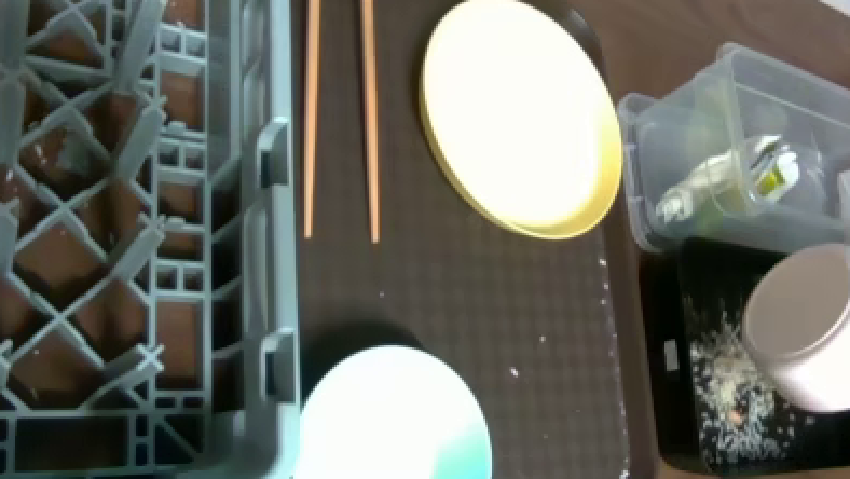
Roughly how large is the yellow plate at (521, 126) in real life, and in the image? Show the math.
True size ≈ 18.2 cm
Edges: (462, 5), (576, 233)
Size in pixels = √((576 - 462)² + (233 - 5)²) = 255 px
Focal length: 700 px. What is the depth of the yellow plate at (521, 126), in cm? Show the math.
Distance from the camera = focal length × true size / size in pixels = 700 × 18.2 / 255 = 50.0 cm
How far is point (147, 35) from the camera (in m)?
0.327
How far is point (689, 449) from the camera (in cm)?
51.6
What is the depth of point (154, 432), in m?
0.340
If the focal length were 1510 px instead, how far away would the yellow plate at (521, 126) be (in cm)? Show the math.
Distance from the camera = focal length × true size / size in pixels = 1510 × 18.2 / 255 = 107.8 cm
